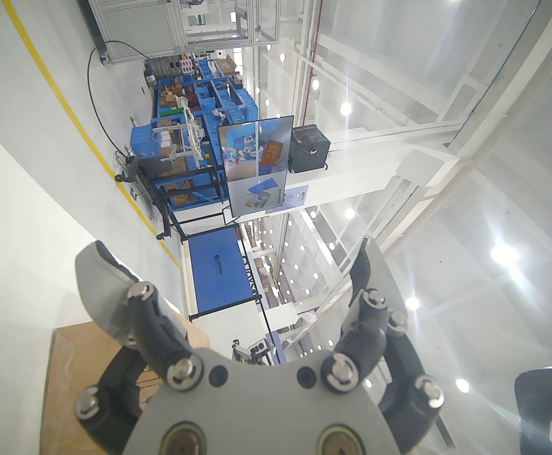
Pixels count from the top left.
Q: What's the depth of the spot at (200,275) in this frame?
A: approximately 3.52 m
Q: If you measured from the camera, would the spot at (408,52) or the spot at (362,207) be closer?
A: the spot at (408,52)
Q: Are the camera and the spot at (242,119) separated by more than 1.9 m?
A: yep
